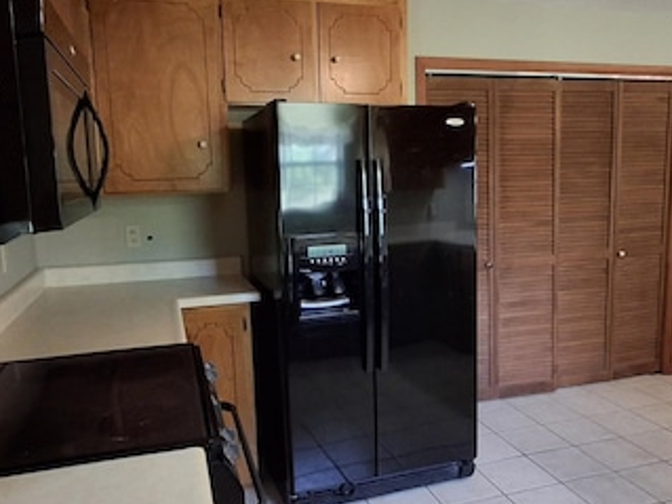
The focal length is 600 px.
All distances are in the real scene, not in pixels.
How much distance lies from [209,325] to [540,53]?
2394 millimetres

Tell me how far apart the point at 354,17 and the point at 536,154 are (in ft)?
4.46

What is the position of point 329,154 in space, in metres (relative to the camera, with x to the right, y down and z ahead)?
(-0.02, -0.37, 2.37)

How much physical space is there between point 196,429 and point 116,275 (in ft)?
6.26

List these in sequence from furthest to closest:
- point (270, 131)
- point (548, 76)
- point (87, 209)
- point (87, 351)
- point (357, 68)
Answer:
point (548, 76)
point (357, 68)
point (270, 131)
point (87, 351)
point (87, 209)

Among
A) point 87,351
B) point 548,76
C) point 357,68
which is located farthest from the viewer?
point 548,76

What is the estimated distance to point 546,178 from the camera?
355 cm

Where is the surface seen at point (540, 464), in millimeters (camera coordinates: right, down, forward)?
(985, 1024, 2816)

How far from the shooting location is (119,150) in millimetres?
2666

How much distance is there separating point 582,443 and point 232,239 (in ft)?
6.82

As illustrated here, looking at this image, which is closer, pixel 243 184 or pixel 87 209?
pixel 87 209

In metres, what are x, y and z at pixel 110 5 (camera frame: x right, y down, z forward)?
(-0.93, -1.02, 2.60)

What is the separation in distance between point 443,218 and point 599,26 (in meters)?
1.88

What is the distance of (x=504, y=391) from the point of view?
3.62 m

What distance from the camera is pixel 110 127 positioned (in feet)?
8.68

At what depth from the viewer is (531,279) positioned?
3599 mm

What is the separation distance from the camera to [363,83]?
2.92 m

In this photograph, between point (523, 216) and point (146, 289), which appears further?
point (523, 216)

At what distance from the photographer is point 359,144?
2.40m

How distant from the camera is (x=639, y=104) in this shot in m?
3.66

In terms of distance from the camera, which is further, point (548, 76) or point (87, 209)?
point (548, 76)

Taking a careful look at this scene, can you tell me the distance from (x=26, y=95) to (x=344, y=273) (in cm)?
155

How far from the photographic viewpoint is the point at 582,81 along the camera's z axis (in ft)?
11.6
